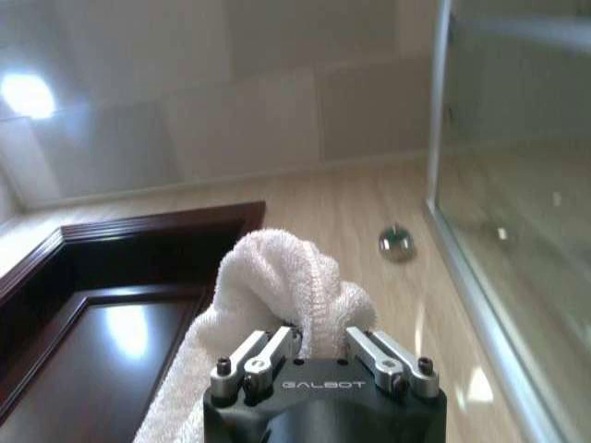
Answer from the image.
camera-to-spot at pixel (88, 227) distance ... 1.14 m
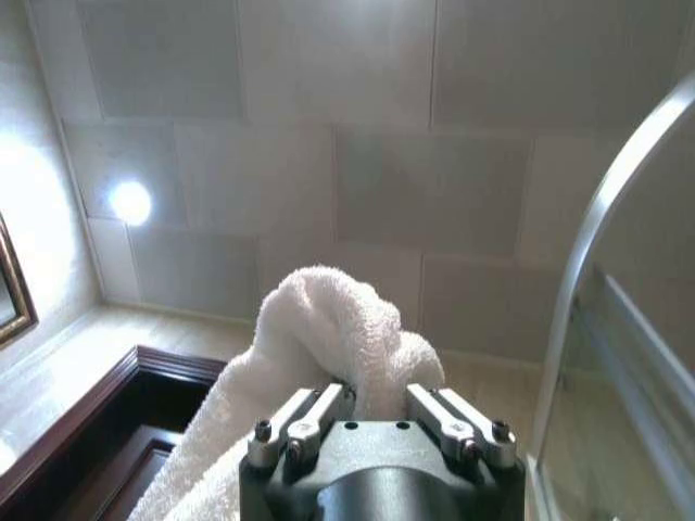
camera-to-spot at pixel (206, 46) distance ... 1.16 m
